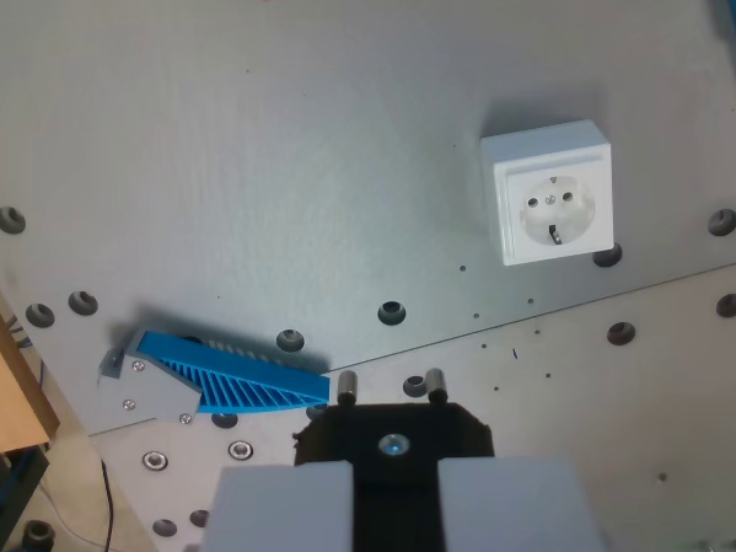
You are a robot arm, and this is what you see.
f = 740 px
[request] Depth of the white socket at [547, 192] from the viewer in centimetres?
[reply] ~41.0 cm
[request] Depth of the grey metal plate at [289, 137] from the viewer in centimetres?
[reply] ~42.9 cm
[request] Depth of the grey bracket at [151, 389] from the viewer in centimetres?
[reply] ~45.5 cm
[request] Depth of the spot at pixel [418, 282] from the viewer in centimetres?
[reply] ~47.0 cm
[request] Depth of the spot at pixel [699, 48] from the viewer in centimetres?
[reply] ~40.8 cm
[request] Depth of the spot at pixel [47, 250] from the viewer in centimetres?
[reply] ~46.1 cm
